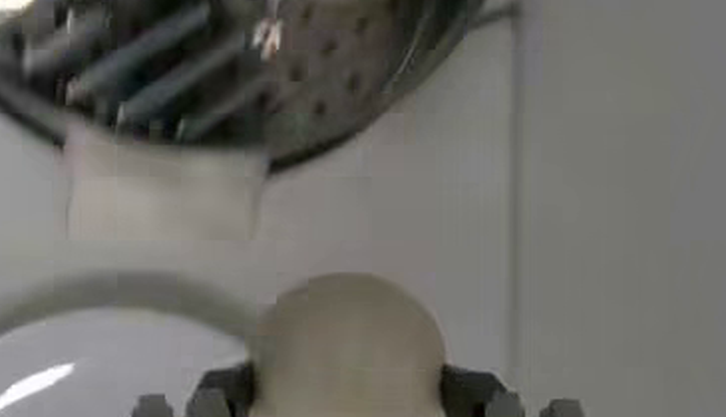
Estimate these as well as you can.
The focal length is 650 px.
- Which is nearest the camera out of the spot at pixel 321,167 and the spot at pixel 46,177?
- the spot at pixel 46,177
- Could you work out the distance between the spot at pixel 701,54 and the spot at pixel 321,167?
- 271 mm
- Does the spot at pixel 538,88 lie farther from the camera than the spot at pixel 653,209?
- yes
- Which sits in front relative to the camera, the spot at pixel 424,40 or the spot at pixel 335,223?
- the spot at pixel 424,40
- In this picture, how far from the camera is the spot at pixel 701,54?
- 403 mm
